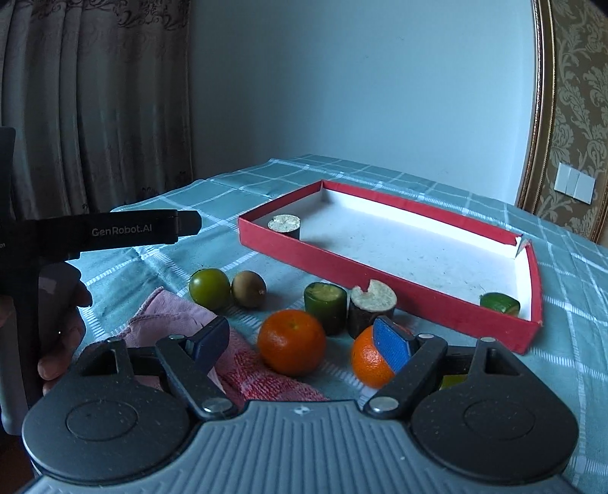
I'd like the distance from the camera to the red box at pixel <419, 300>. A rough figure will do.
21 cm

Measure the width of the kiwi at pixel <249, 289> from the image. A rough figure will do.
3 cm

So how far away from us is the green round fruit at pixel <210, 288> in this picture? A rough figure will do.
21 cm

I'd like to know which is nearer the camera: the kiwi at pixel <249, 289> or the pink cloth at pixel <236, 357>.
The pink cloth

